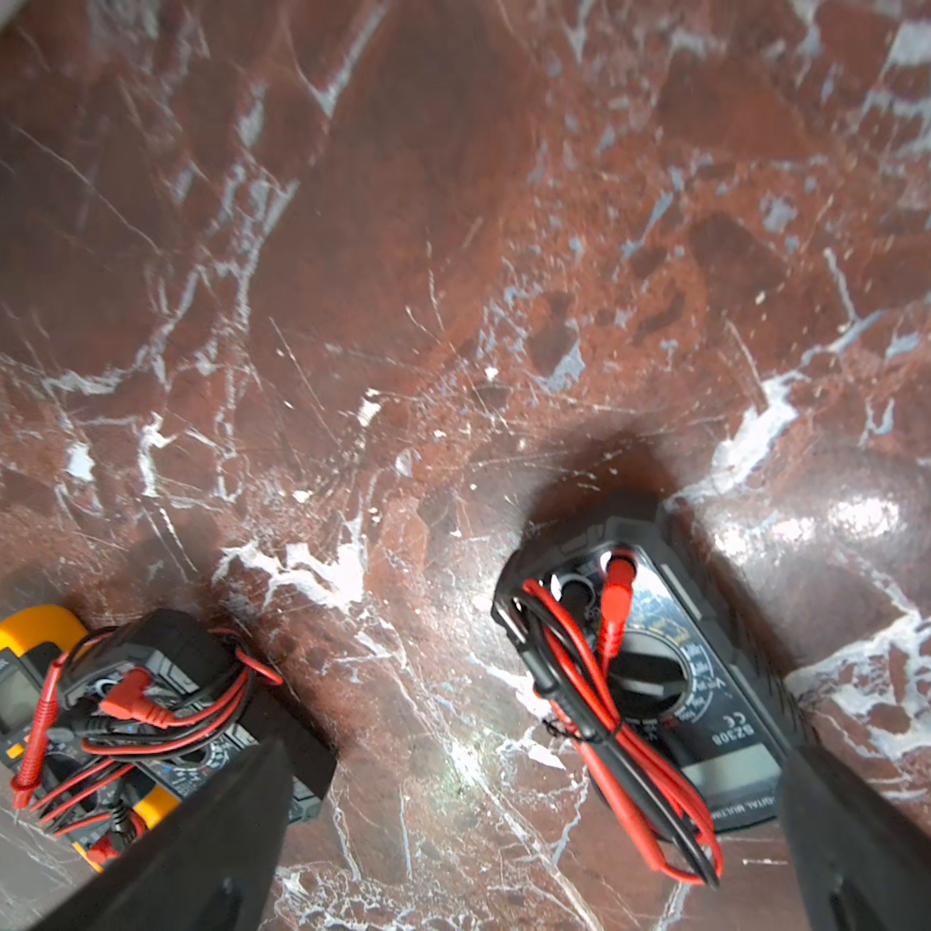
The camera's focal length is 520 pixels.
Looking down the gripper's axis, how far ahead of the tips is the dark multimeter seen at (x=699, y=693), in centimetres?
about 5.7 cm
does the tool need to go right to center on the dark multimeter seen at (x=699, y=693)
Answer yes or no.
yes
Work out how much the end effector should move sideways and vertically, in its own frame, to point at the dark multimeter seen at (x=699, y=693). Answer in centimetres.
right by 5.3 cm and down by 4.6 cm
